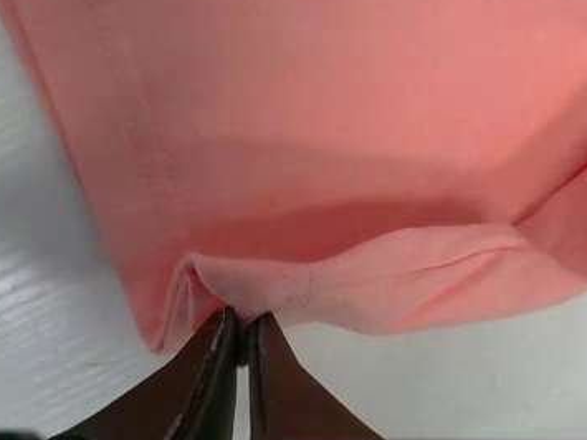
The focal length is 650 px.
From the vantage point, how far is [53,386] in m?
0.192

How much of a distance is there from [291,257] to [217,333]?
0.083 m

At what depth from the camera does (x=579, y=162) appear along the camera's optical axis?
0.754ft

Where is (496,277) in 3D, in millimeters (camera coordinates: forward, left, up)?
(216, -67, -19)

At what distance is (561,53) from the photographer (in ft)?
0.701

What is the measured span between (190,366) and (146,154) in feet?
0.294

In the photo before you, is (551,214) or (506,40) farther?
(551,214)

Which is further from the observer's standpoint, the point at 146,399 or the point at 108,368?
the point at 108,368

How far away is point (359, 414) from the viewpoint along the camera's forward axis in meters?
0.237

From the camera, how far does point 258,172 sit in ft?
0.630

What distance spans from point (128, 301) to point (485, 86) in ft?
0.426

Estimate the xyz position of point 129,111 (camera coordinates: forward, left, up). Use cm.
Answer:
(17.4, 4.4, 2.9)

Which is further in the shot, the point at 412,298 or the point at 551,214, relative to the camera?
the point at 551,214

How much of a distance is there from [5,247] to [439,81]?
0.447ft

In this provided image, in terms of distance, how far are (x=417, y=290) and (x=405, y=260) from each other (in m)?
0.013

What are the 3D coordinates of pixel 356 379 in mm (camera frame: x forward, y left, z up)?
(231, -22, -57)

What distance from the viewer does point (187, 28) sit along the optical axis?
0.173 m

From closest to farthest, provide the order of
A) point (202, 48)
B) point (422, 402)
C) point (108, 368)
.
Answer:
point (202, 48) < point (108, 368) < point (422, 402)

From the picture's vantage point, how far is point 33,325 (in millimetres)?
184

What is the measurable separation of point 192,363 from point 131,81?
0.309 ft

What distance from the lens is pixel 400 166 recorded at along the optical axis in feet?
0.680

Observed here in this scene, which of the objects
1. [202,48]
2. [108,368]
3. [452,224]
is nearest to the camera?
[202,48]

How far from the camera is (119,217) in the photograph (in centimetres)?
18.2
